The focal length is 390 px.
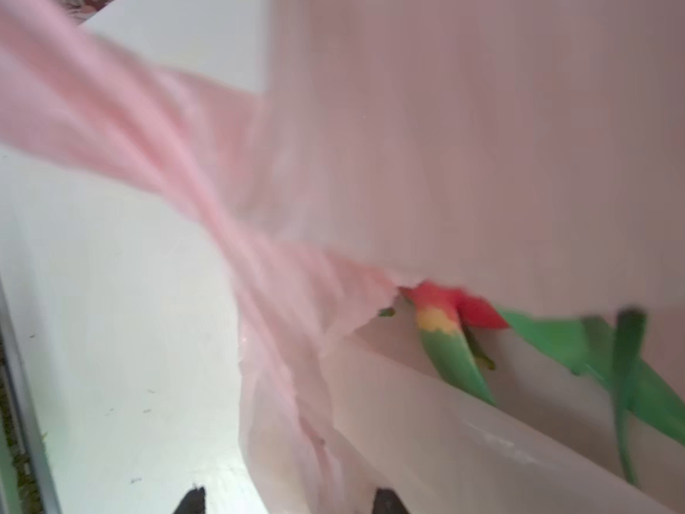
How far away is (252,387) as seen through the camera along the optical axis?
18.6cm

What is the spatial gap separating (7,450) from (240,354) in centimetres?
15.3

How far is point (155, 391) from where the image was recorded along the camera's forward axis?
192 millimetres

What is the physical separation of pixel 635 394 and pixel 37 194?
0.34 m

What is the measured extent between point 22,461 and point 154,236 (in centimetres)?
14.2

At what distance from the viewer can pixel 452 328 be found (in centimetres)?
17.1

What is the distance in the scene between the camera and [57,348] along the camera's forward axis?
8.10 inches

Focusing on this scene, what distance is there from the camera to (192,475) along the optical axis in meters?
0.18

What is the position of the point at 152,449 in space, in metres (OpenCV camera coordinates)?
(-0.098, 0.092, 0.183)

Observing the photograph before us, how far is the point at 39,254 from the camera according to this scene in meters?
0.23

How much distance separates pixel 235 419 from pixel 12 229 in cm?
19.8

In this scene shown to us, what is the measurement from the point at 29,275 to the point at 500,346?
0.27m

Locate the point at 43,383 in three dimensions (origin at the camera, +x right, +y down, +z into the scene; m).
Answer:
(-0.173, 0.068, 0.200)

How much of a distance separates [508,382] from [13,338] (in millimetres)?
278

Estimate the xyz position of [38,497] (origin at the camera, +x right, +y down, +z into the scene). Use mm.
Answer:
(-166, 123, 185)

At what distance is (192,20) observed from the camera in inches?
10.72

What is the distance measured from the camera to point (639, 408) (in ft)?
0.56

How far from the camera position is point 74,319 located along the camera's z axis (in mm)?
210
